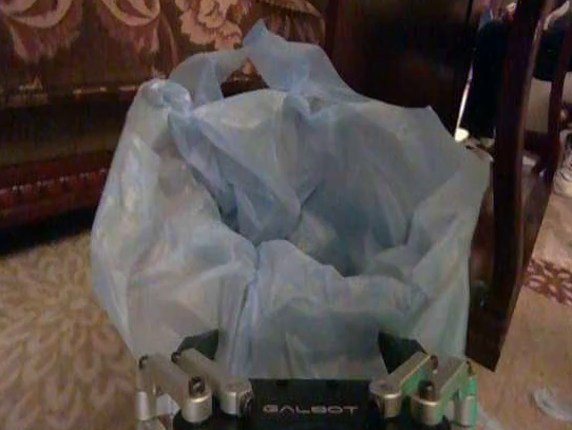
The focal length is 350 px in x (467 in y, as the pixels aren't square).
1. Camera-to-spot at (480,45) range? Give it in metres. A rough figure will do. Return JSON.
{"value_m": 1.74}
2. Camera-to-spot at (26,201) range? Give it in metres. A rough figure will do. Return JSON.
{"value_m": 0.66}
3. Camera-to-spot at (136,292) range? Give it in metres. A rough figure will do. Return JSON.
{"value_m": 0.22}
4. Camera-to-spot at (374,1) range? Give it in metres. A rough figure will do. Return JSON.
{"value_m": 0.82}
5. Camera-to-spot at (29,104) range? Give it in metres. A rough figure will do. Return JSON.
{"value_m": 0.57}
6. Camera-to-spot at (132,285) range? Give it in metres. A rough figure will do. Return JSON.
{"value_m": 0.22}
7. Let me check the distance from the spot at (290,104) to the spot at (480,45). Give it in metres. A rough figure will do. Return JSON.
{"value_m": 1.82}
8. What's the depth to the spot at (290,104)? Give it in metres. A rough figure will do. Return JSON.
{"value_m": 0.31}
